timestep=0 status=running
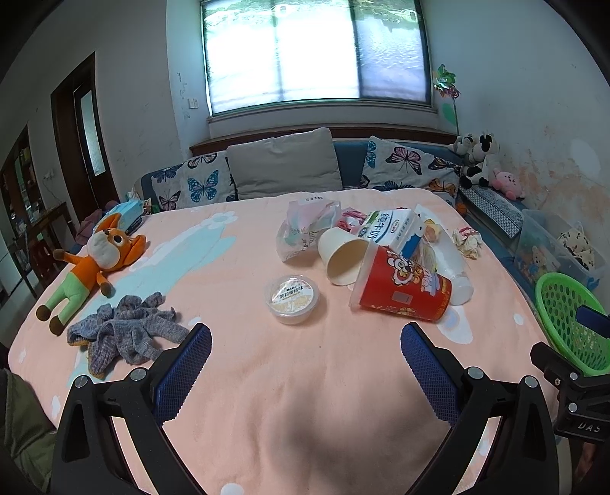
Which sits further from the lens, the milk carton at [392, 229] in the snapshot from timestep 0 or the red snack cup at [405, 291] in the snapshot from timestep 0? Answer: The milk carton.
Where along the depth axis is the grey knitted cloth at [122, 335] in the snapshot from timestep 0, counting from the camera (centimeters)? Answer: Around 23cm.
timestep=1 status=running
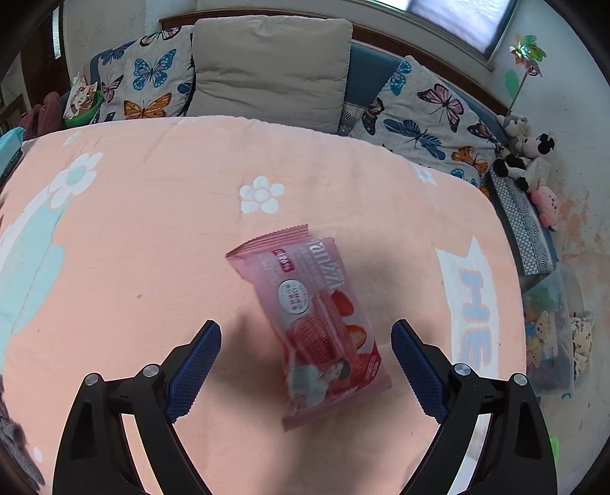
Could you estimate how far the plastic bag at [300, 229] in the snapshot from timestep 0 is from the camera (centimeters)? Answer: Around 33cm.
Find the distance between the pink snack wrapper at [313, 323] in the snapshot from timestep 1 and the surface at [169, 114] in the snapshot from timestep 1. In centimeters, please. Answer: Around 98cm.
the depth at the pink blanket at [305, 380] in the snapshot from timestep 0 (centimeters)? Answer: Around 22cm.
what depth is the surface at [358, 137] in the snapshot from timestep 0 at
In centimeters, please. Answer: Around 142cm.
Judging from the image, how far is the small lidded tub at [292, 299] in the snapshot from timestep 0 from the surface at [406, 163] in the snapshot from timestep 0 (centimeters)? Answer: Around 117cm.
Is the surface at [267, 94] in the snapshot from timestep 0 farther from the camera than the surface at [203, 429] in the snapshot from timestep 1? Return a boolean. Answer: True
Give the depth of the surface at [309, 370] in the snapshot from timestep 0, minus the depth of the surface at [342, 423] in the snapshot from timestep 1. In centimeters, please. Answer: 10cm.
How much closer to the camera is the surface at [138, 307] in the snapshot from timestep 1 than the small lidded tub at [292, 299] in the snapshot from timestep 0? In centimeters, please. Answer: 14cm.
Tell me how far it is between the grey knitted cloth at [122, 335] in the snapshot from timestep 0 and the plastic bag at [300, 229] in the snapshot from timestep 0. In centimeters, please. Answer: Around 29cm.
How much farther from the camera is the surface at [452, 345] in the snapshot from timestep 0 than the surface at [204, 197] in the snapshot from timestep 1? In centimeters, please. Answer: 4cm.
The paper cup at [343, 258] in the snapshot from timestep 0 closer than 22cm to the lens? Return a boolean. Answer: False
